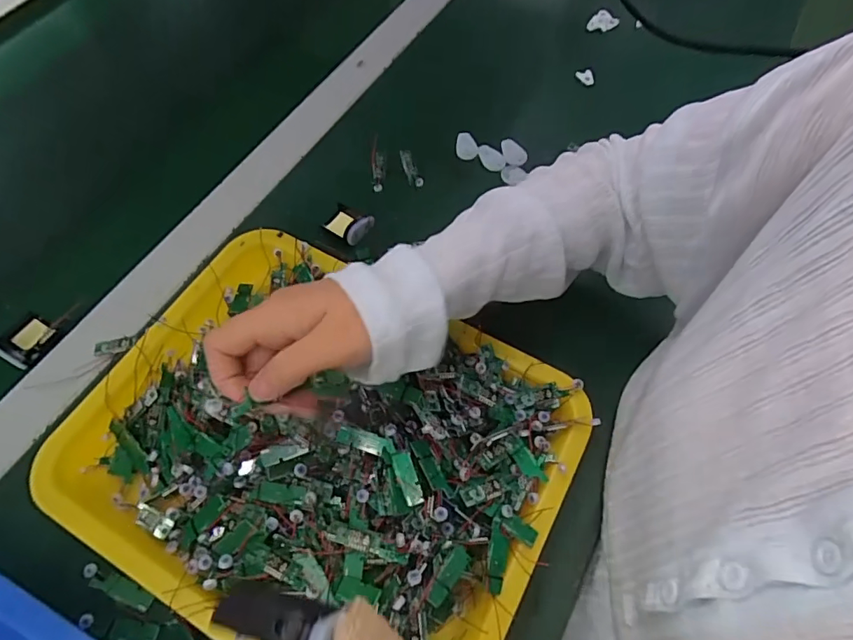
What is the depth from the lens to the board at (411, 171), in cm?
51.1
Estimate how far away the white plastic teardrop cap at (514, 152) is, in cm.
52.0
